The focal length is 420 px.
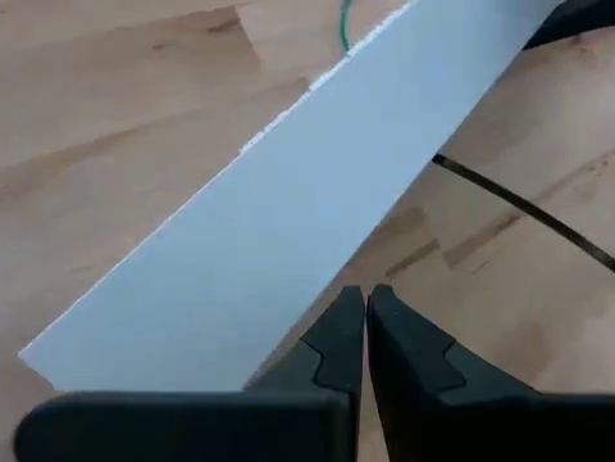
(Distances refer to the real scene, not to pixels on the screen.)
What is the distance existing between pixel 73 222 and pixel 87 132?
0.122ft

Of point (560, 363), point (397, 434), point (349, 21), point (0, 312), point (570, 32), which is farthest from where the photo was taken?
point (560, 363)

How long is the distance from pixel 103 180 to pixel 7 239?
39 millimetres

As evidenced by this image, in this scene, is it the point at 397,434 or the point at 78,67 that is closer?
the point at 397,434

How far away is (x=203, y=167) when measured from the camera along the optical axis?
0.616 feet

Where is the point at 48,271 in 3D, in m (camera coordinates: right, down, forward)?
(-0.097, 0.015, 0.157)

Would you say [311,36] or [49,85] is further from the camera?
[311,36]

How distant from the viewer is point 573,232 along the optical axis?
0.296 metres

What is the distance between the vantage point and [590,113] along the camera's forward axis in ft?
1.080

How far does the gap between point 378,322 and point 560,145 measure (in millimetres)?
295

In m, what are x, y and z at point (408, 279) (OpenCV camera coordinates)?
(0.055, 0.026, 0.226)

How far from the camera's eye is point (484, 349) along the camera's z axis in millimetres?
241

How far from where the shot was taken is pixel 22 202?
0.157 meters

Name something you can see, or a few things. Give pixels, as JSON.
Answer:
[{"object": "dark cable", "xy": [560, 229]}]

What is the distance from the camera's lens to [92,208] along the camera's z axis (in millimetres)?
167

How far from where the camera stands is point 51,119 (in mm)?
165

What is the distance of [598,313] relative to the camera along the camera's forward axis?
11.55 inches

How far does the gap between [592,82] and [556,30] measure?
0.184 metres
